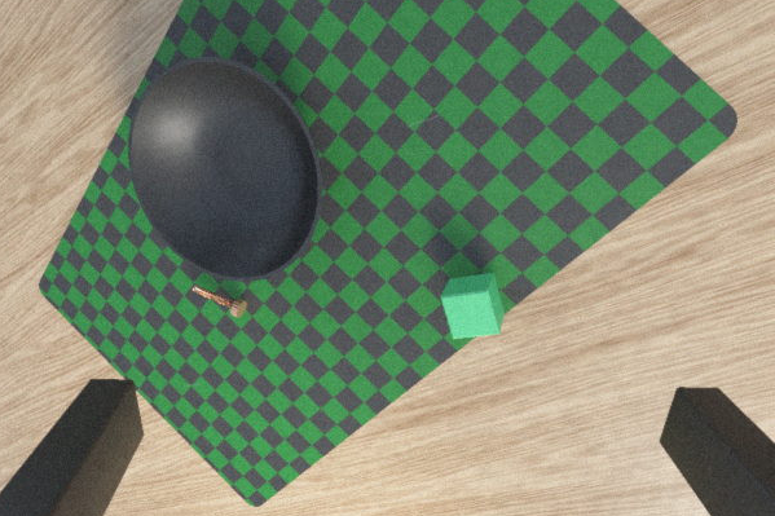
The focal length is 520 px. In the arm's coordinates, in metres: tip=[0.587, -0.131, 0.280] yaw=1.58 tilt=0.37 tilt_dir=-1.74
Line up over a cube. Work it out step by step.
Cube: at (472, 305)
Spot straight below the gripper: (516, 163)
Offset right in the picture ≈ -0.014 m
Offset up in the picture ≈ -0.084 m
Picture right, in the arm's axes = (cos(yaw), sin(yaw)) = (cos(1.58), sin(1.58)) = (-0.009, 1.000)
Picture up, in the arm's axes = (-sin(yaw), cos(yaw)) = (-1.000, -0.009)
Move = offset right · picture right + offset up · picture up = -0.014 · (-0.009, 1.000) + (-0.084) · (-1.000, -0.009) = (0.084, -0.013) m
Goal = tip + move = (0.587, -0.131) + (0.084, -0.013) = (0.671, -0.144) m
Distance to move = √(0.084² + (-0.013)²) = 0.085 m
Already lined up (within 0.02 m)? 0.085 ≥ 0.02, so no
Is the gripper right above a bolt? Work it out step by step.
Bolt: at (234, 305)
Spot straight below the gripper: (516, 163)
Offset right in the picture ≈ -0.200 m
Offset up in the picture ≈ -0.131 m
Picture right, in the arm's axes = (cos(yaw), sin(yaw)) = (cos(1.58), sin(1.58)) = (-0.009, 1.000)
Picture up, in the arm's axes = (-sin(yaw), cos(yaw)) = (-1.000, -0.009)
Move = offset right · picture right + offset up · picture up = -0.200 · (-0.009, 1.000) + (-0.131) · (-1.000, -0.009) = (0.133, -0.199) m
Goal = tip + move = (0.587, -0.131) + (0.133, -0.199) = (0.720, -0.330) m
Distance to move = √(0.133² + (-0.199)²) = 0.239 m
Lined up (within 0.02 m)? 0.239 ≥ 0.02, so no
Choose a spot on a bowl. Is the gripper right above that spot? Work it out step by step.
Bowl: at (225, 168)
Spot straight below the gripper: (516, 163)
Offset right in the picture ≈ -0.205 m
Offset up in the picture ≈ -0.022 m
Picture right, in the arm's axes = (cos(yaw), sin(yaw)) = (cos(1.58), sin(1.58)) = (-0.009, 1.000)
Picture up, in the arm's axes = (-sin(yaw), cos(yaw)) = (-1.000, -0.009)
Move = offset right · picture right + offset up · picture up = -0.205 · (-0.009, 1.000) + (-0.022) · (-1.000, -0.009) = (0.024, -0.205) m
Goal = tip + move = (0.587, -0.131) + (0.024, -0.205) = (0.611, -0.336) m
Distance to move = √(0.024² + (-0.205)²) = 0.206 m
Lined up (within 0.02 m)? 0.206 ≥ 0.02, so no
